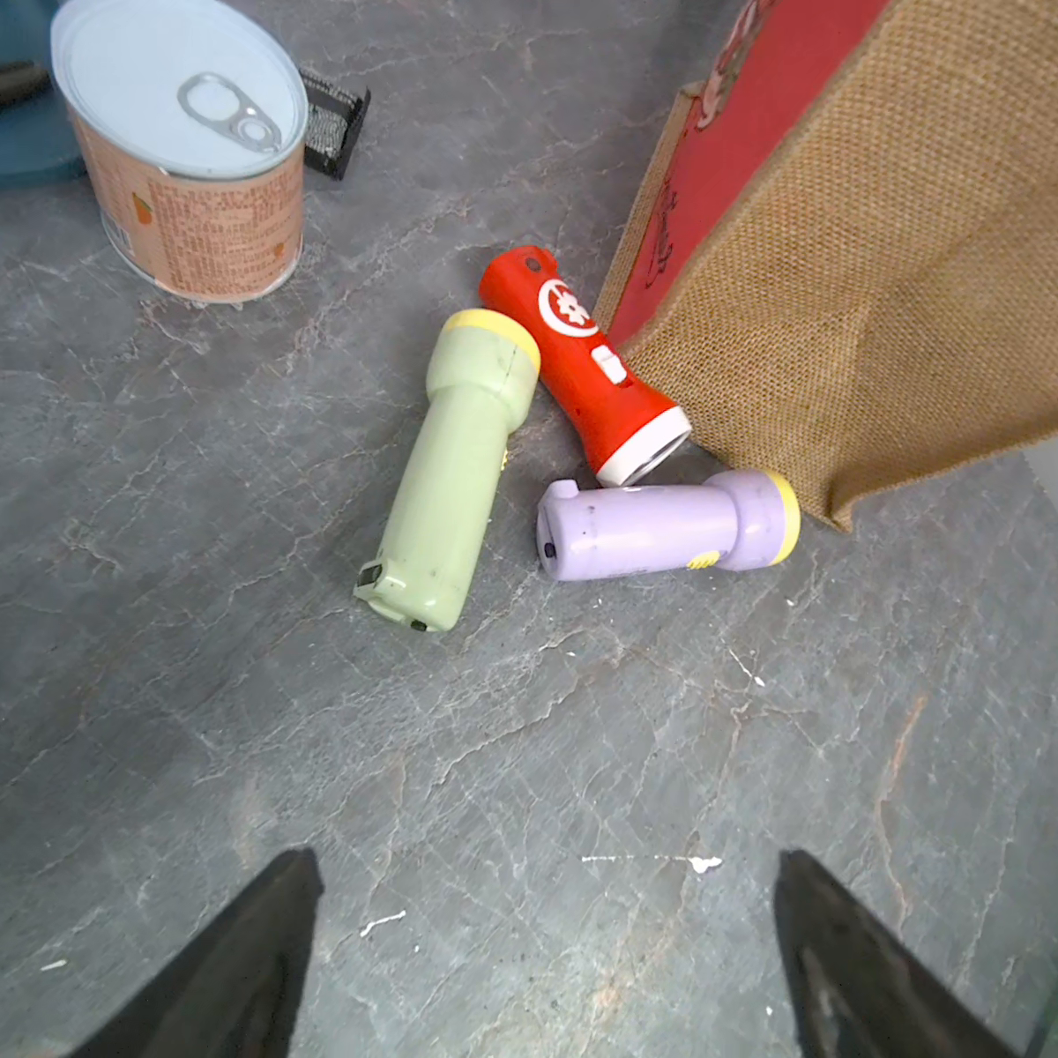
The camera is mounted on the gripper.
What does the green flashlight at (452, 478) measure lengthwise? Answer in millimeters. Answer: It's 121 mm long.
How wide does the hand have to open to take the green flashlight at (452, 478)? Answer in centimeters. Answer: I'd put it at 3.5 cm.
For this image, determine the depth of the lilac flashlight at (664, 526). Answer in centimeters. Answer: I'd say 25.6 cm.
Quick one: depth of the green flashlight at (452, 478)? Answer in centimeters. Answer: Maybe 22.4 cm.
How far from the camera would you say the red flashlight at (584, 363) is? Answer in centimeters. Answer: It's about 26.7 cm away.
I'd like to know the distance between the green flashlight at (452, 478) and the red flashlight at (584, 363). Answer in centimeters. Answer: That's roughly 8.6 cm.
